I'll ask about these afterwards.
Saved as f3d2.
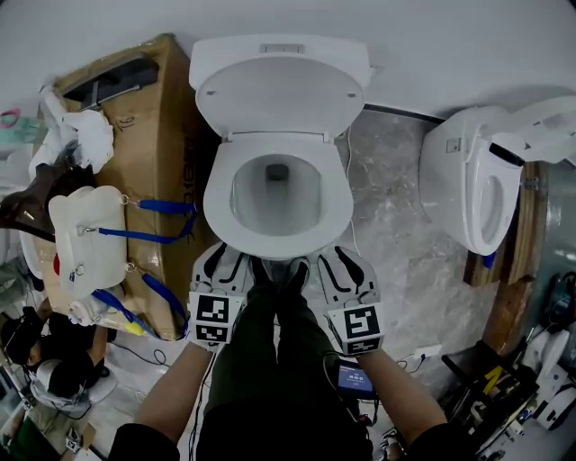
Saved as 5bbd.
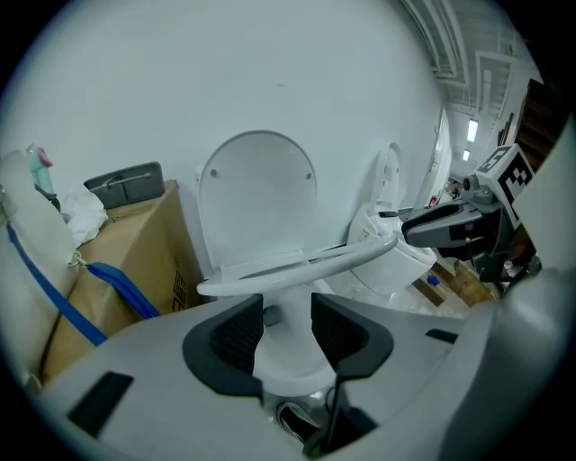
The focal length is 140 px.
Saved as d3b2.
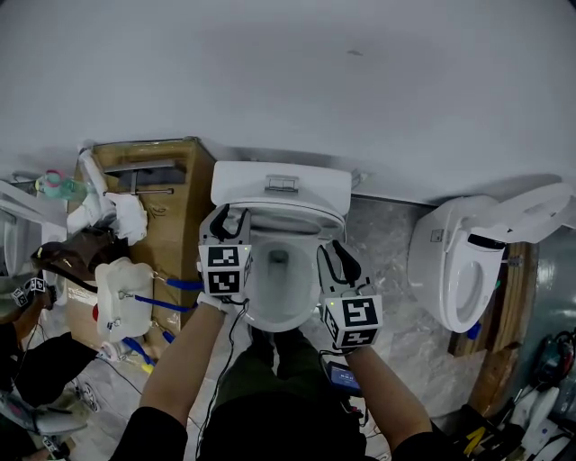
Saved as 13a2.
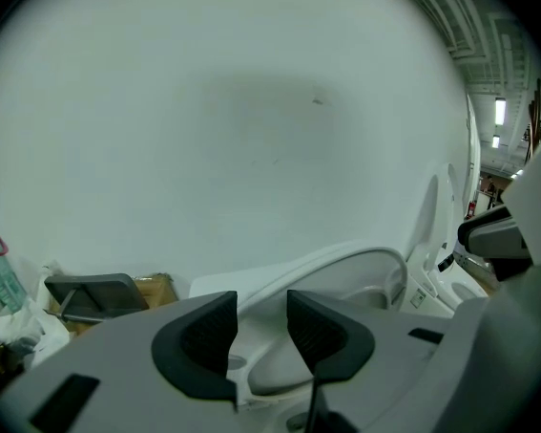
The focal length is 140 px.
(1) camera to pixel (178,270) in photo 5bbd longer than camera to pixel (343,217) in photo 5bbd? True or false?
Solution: false
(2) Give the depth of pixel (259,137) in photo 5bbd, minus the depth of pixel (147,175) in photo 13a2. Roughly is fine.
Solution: 7 centimeters
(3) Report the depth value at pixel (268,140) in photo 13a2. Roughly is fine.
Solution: 28 centimeters
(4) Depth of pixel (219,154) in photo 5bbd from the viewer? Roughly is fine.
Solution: 28 centimeters
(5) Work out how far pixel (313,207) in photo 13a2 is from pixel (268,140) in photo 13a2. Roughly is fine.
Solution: 20 centimeters
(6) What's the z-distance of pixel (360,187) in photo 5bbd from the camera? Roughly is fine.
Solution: 91 centimeters
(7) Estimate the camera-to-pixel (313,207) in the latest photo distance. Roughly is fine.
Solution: 36 centimeters
